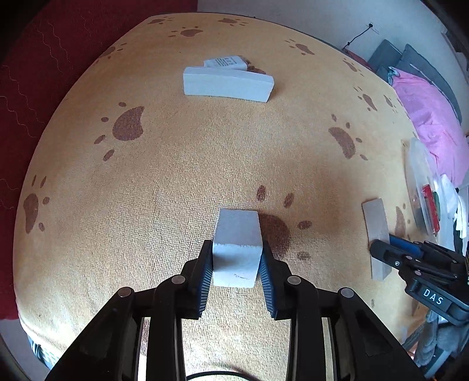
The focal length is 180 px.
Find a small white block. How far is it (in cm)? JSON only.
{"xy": [238, 238], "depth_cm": 10.7}
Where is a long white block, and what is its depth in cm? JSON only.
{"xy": [201, 81], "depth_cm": 14.9}
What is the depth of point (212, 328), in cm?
11.3
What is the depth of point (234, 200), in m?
0.143
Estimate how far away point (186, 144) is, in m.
0.149
